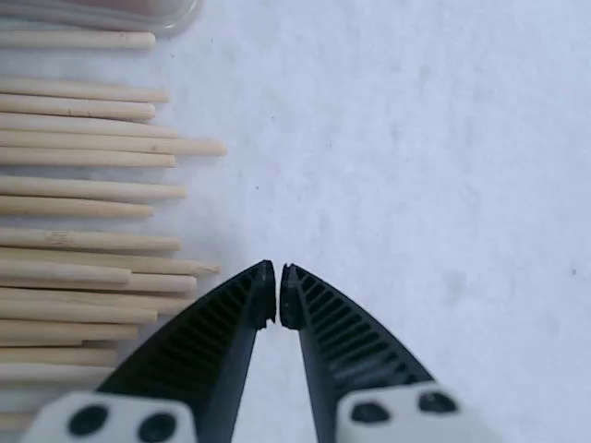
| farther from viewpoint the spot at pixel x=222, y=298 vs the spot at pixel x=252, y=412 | The spot at pixel x=252, y=412 |
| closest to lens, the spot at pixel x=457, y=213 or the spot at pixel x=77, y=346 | The spot at pixel x=77, y=346 |
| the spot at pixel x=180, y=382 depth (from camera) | 8.5 cm |
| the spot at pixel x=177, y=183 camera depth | 15.0 cm |
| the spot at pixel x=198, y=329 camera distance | 10.3 cm |
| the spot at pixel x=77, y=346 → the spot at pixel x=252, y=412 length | 6.3 cm |
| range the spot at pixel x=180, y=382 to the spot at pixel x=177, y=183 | 8.2 cm |
